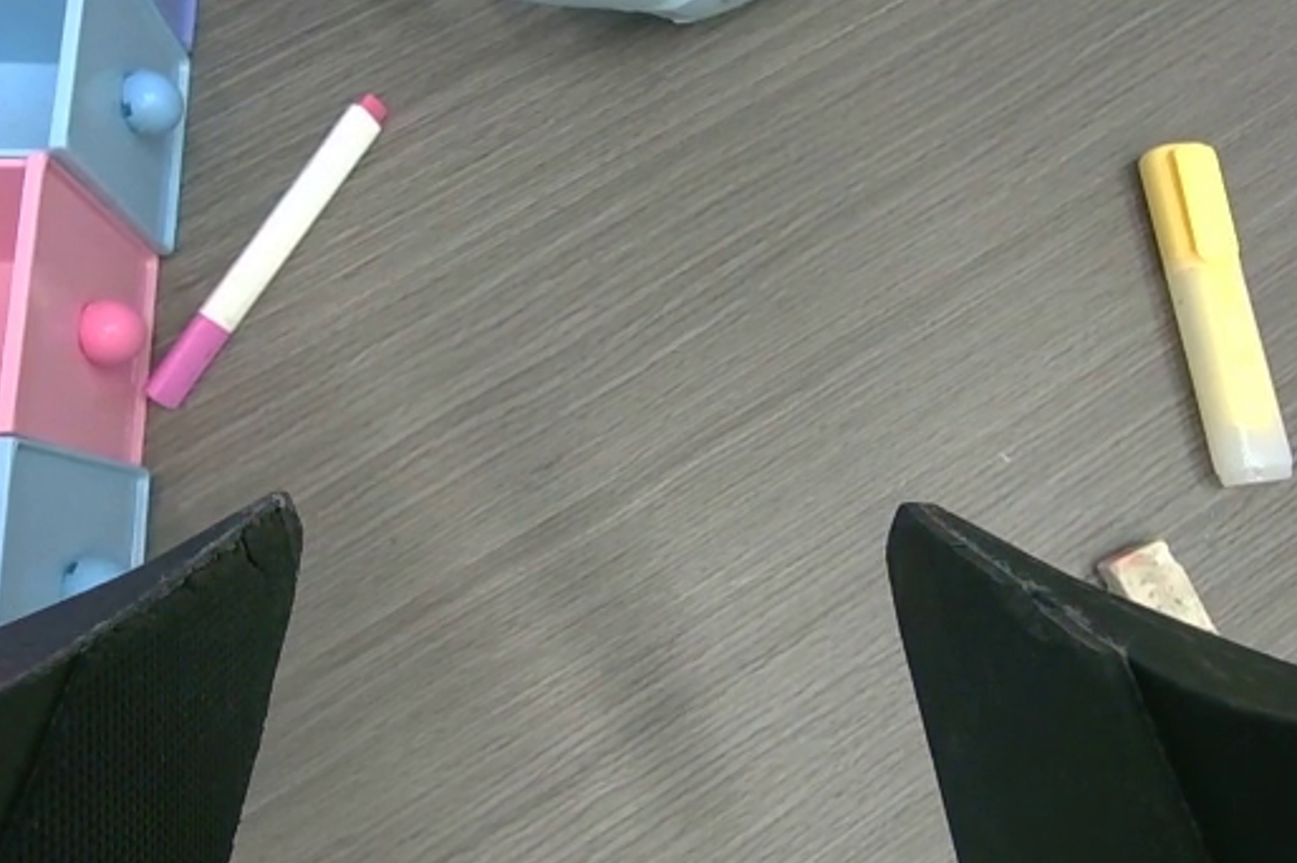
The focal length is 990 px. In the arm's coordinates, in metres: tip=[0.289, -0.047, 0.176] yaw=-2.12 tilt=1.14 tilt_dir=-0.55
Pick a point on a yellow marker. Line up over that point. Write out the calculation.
Yellow marker: pixel (1182, 175)
Spot straight below the gripper: (607, 592)
Gap right in the picture: about 0.193 m
Gap up in the picture: about 0.135 m
Picture right, in the arm's axes = (cos(yaw), sin(yaw)) = (cos(-2.12), sin(-2.12)) = (-0.522, -0.853)
Picture up, in the arm's axes = (-sin(yaw), cos(yaw)) = (0.853, -0.522)
Move = gap right * picture right + gap up * picture up = 0.193 * (-0.522, -0.853) + 0.135 * (0.853, -0.522) = (0.014, -0.235) m
New position = tip + move = (0.289, -0.047) + (0.014, -0.235) = (0.303, -0.282) m
Length of the move = sqrt(0.014^2 + (-0.235)^2) = 0.235 m
Already lined up (within 0.02 m)? 0.235 >= 0.02, so no
